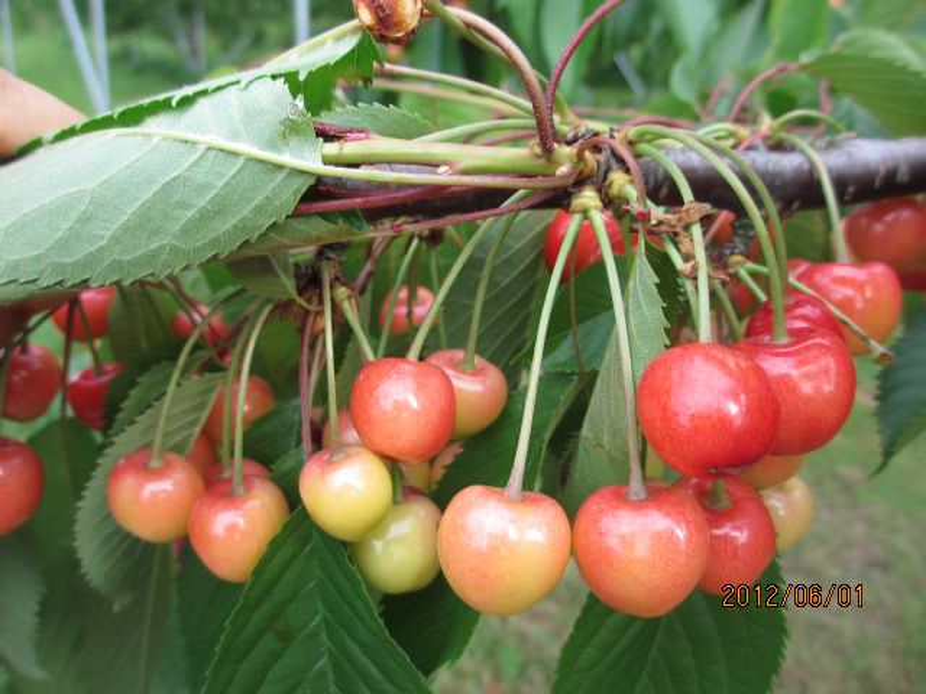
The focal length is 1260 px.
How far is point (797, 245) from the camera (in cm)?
33.0
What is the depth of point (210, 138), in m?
0.205
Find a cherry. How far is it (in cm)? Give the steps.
Pixel: (706, 409)
Endpoints: (640, 382), (774, 437)
Apparent size = sqrt((774 - 640)^2 + (437 - 382)^2) = 145 px
Real size ≈ 2.2 cm
Depth = focal length * real size / apparent size = 1260 * 2.2 / 145 = 19.1 cm
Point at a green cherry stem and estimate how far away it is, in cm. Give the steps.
Pixel: (625, 357)
Endpoints: (596, 195), (643, 499)
Apparent size = sqrt((643 - 596)^2 + (499 - 195)^2) = 308 px
Real size ≈ 4.8 cm
Depth = focal length * real size / apparent size = 1260 * 4.8 / 308 = 19.6 cm
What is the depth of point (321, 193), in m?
0.217
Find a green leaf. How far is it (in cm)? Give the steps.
Pixel: (96, 518)
Endpoints: (93, 584), (191, 379)
Apparent size = sqrt((191 - 93)^2 + (584 - 379)^2) = 227 px
Real size ≈ 4.6 cm
Depth = focal length * real size / apparent size = 1260 * 4.6 / 227 = 25.5 cm
